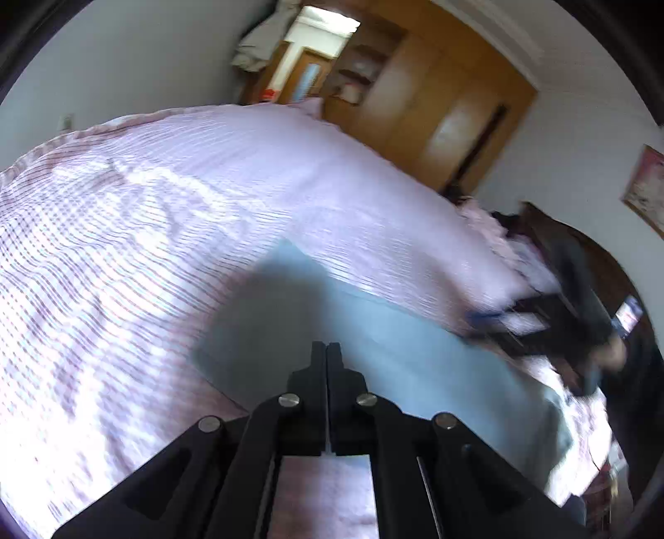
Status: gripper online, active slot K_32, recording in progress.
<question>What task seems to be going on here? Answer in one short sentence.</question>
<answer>Someone seems to be folding or handling a piece of clothing on a bed using hand-held grippers.</answer>
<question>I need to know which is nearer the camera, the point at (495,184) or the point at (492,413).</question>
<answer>point at (492,413)</answer>
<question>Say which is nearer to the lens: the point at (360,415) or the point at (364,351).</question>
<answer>point at (360,415)</answer>
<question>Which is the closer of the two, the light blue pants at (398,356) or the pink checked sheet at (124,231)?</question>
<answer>pink checked sheet</answer>
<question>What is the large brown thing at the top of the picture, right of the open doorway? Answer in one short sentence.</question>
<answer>It looks like a wooden wardrobe or cupboard.</answer>
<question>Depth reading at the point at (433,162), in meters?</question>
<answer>2.364</answer>
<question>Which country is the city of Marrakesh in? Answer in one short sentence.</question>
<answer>Marrakesh is in Morocco.</answer>
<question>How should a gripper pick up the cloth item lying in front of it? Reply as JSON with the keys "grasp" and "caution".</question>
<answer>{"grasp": "pinch an edge or corner of the fabric and lift slowly", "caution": "avoid catching the bed sheet underneath"}</answer>
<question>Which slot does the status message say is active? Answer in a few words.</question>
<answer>Slot K_32</answer>
